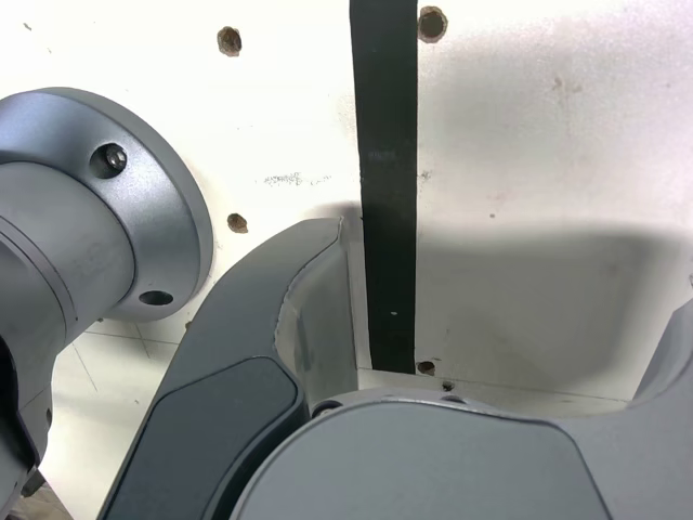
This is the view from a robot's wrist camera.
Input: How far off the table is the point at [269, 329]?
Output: Approx. 8.4 cm.
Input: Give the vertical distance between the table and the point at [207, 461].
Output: Approx. 11.0 cm.
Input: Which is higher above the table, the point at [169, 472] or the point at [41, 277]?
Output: The point at [169, 472].
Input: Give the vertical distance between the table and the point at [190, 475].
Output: Approx. 11.3 cm.
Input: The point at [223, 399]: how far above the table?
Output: Approx. 10.0 cm.
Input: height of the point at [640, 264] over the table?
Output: Approx. 0.0 cm.
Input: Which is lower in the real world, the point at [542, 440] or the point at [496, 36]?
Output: The point at [496, 36].
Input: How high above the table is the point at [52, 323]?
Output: Approx. 6.2 cm.
